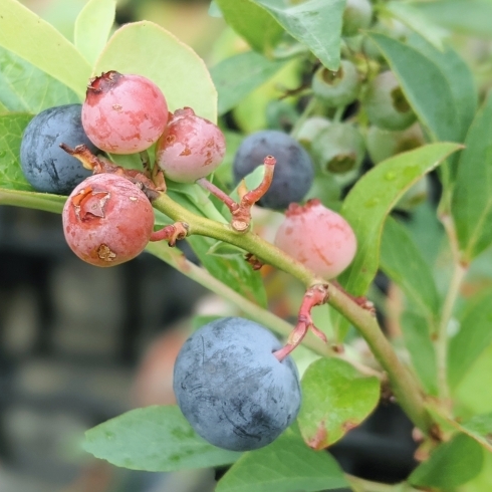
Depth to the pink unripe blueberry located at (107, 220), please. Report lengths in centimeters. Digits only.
12.2

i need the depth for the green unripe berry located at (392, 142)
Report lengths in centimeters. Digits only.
19.3

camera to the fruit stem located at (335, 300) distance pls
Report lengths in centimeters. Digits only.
14.3

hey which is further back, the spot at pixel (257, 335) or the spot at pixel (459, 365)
spot at pixel (459, 365)

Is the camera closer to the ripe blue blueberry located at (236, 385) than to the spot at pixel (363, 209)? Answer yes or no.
Yes

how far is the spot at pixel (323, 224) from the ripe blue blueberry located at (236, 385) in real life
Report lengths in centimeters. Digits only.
3.1

